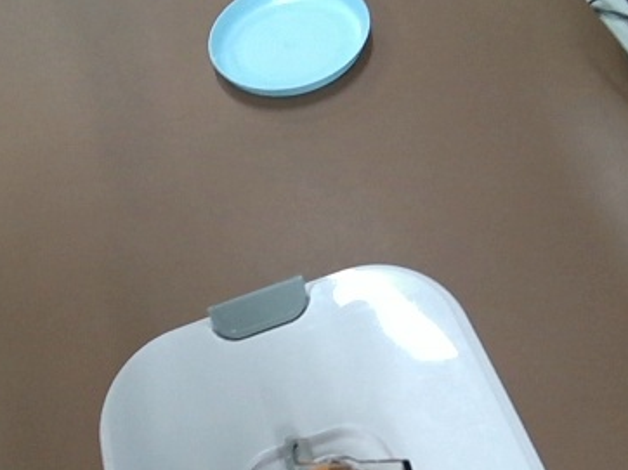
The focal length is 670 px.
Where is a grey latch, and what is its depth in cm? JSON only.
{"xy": [271, 307], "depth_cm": 43.3}
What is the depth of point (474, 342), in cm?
40.5
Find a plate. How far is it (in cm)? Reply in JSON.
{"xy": [294, 33], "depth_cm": 77.9}
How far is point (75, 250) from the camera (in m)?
0.68
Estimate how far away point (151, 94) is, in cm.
77.5
